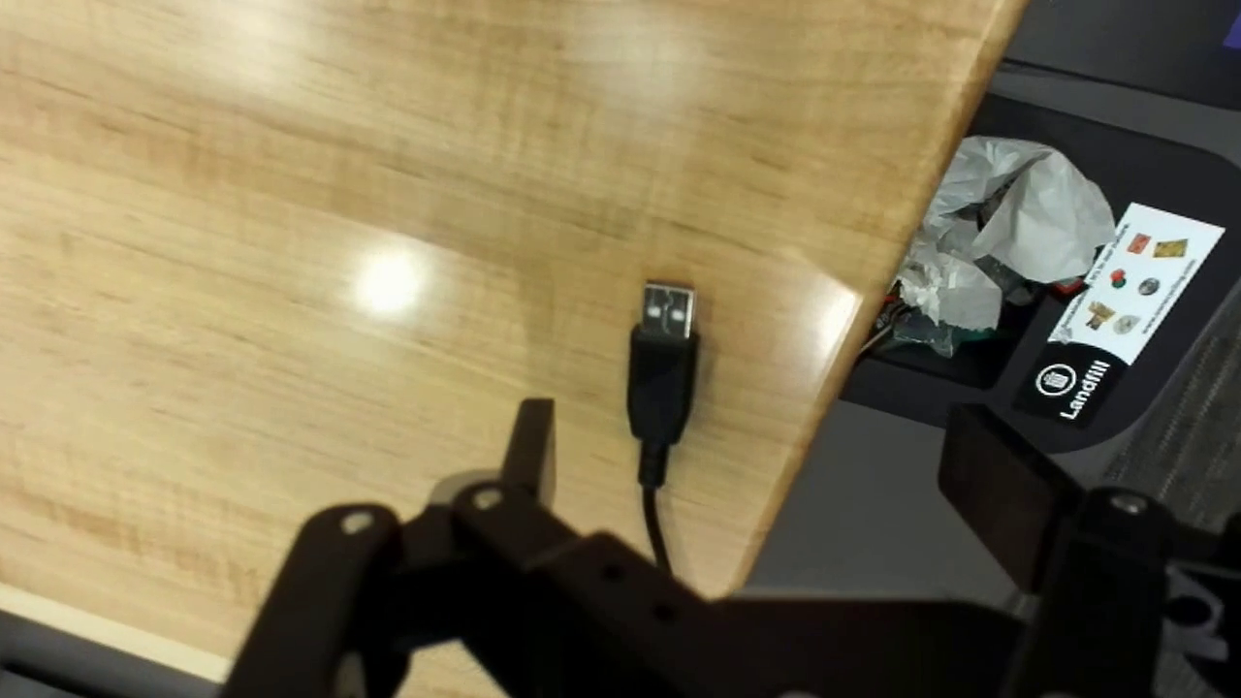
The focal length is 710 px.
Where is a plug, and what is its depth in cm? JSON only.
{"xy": [668, 315], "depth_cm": 17.2}
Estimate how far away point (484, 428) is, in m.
0.20
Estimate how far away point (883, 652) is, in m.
0.09
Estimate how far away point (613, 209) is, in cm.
16.7
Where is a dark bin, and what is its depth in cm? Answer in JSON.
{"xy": [1154, 184], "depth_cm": 56.8}
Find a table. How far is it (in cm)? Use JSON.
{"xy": [195, 437], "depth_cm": 22.3}
